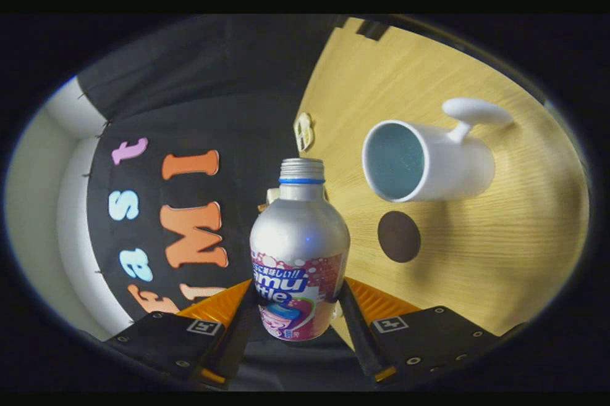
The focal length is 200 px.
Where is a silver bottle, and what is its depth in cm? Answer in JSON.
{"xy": [298, 252], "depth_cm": 10.1}
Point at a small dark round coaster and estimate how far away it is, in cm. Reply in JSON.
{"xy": [398, 236], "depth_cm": 24.6}
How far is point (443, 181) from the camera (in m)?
0.096
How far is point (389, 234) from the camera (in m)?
0.266
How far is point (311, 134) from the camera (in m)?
0.495
